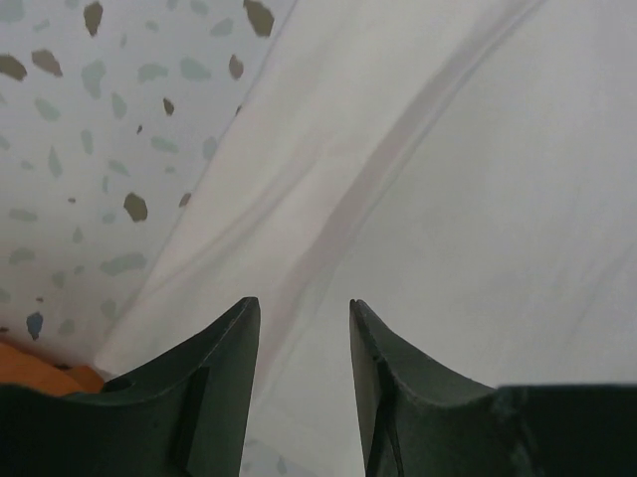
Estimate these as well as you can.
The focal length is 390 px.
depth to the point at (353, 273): 25.2 cm
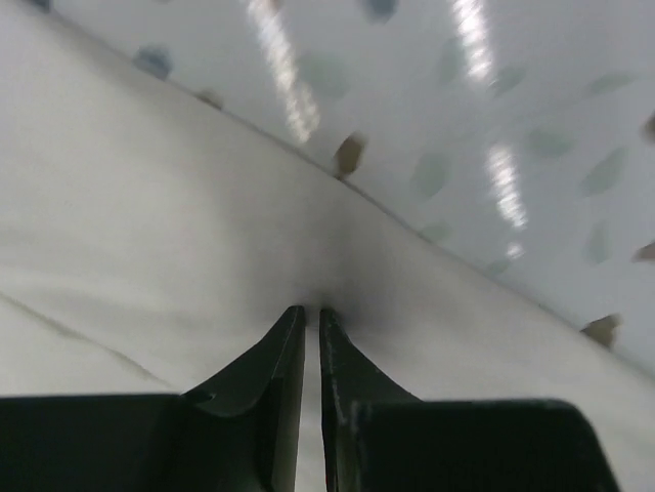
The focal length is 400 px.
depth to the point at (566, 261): 13.6 cm
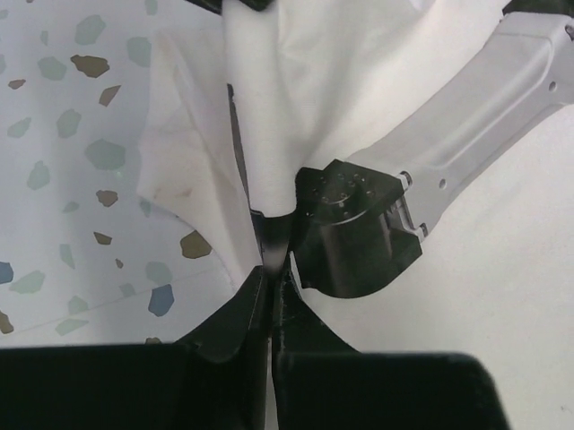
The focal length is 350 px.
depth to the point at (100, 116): 17.9 cm
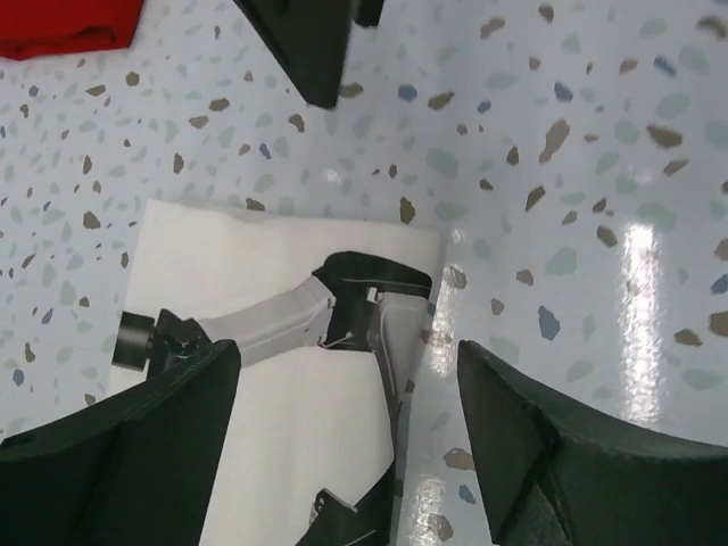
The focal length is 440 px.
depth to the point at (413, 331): 26.2 cm
